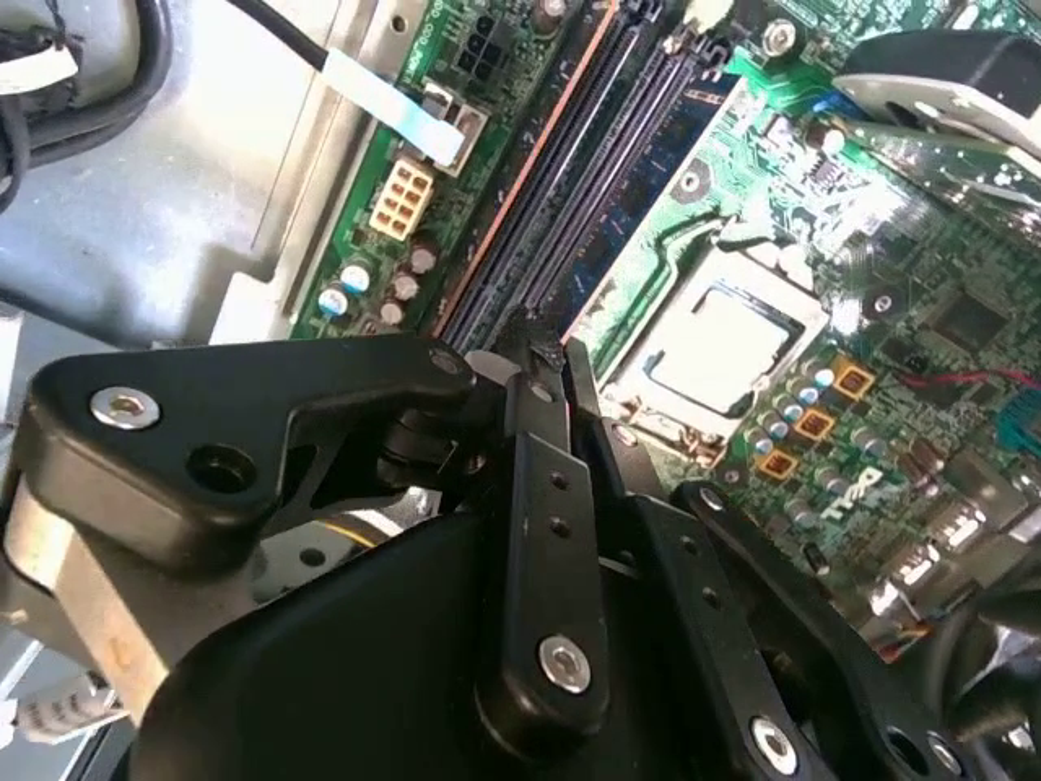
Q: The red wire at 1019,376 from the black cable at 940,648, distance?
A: 9.4 centimetres
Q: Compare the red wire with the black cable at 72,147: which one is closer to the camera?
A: The black cable
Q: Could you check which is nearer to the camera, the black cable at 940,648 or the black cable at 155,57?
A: The black cable at 155,57
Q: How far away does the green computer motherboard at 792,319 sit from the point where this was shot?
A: 19.4 centimetres
